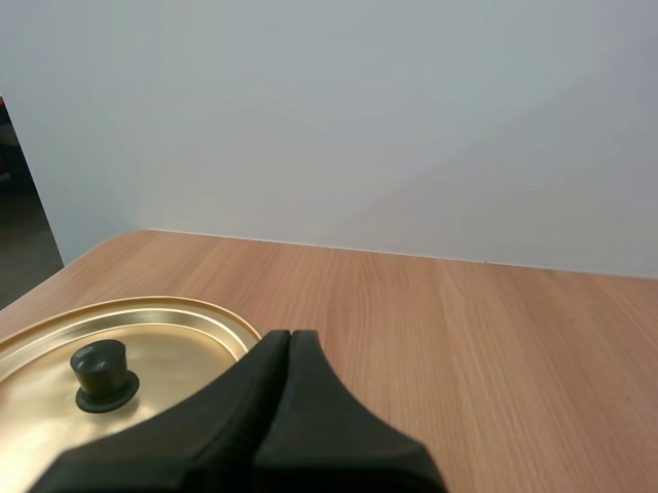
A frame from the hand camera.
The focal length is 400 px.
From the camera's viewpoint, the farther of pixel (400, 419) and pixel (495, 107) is pixel (495, 107).
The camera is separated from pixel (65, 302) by 38.4 centimeters.
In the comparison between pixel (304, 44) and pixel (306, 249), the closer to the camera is pixel (304, 44).
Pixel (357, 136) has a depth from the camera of 43.6 centimeters.
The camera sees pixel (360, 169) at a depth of 45.4 centimeters.
